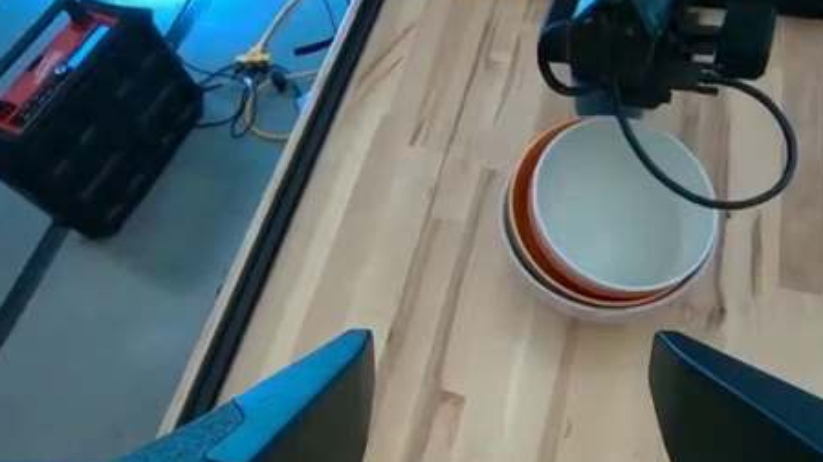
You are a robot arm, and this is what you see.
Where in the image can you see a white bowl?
(618, 215)
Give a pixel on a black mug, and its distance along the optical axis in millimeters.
No black mug in view, so I can't say.
